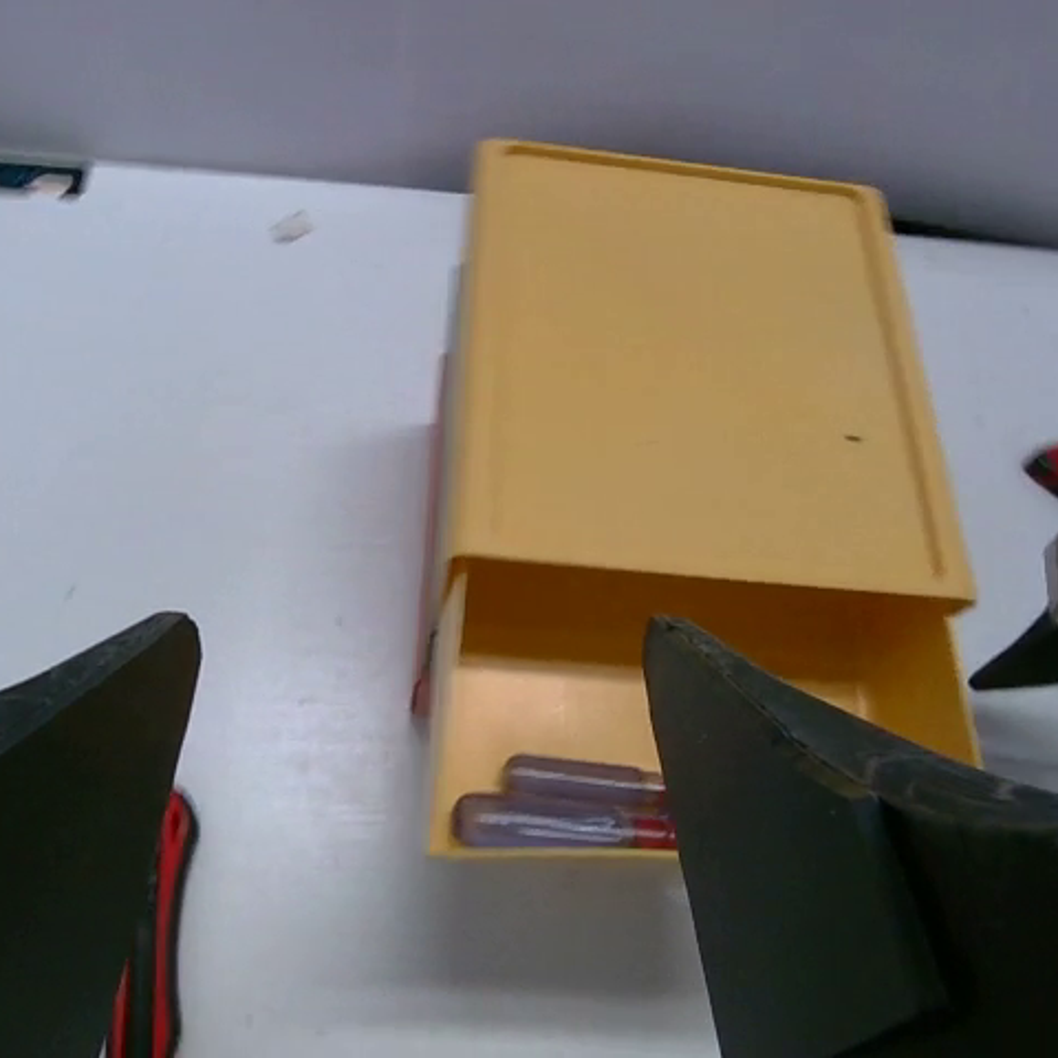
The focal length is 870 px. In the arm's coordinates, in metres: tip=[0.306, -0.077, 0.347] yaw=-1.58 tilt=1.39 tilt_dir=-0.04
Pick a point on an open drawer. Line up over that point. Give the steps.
Open drawer: pixel (532, 662)
Where the gripper would land: (350, 883)
Gap right in the picture ≈ 0.063 m
Gap up in the picture ≈ 0.066 m
Picture right, in the arm's axes = (cos(yaw), sin(yaw)) = (cos(-1.58), sin(-1.58)) = (-0.009, -1.000)
Picture up, in the arm's axes = (-sin(yaw), cos(yaw)) = (1.000, -0.009)
Move = gap right × picture right + gap up × picture up = 0.063 × (-0.009, -1.000) + 0.066 × (1.000, -0.009) = (0.065, -0.064) m
New position = tip + move = (0.306, -0.077) + (0.065, -0.064) = (0.371, -0.141) m
Distance to move = √(0.065² + (-0.064)²) = 0.091 m
Lined up before moving (within 0.02 m)? 0.091 ≥ 0.02, so no
